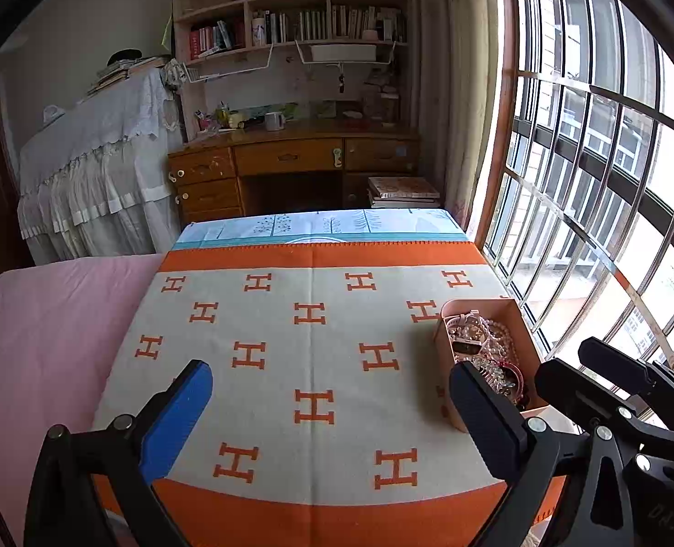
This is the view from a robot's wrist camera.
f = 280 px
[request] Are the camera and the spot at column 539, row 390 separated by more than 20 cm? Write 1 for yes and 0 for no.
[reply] 0
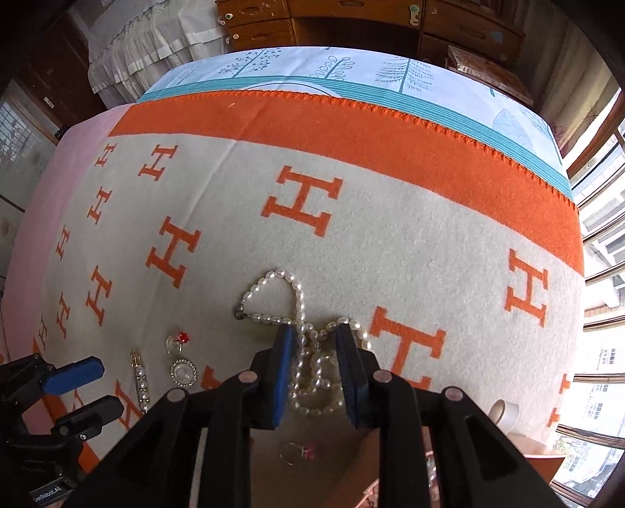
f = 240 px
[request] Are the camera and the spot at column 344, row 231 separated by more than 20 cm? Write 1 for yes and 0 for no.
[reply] 0
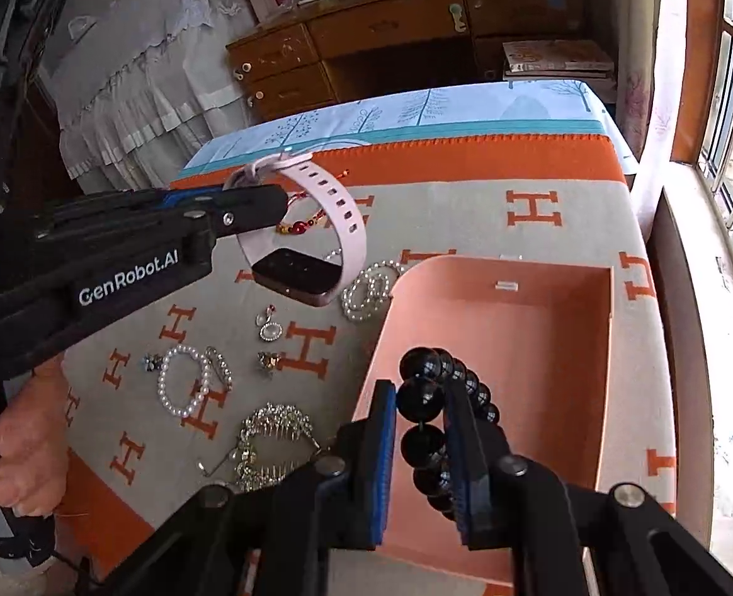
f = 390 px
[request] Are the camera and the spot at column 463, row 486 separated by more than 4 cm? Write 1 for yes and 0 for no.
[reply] 1
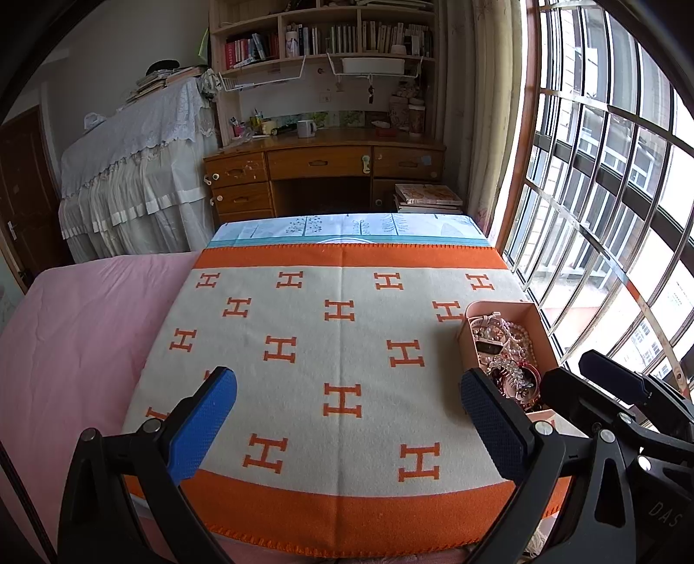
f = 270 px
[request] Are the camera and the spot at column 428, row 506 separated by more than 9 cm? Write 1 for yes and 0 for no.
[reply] 1
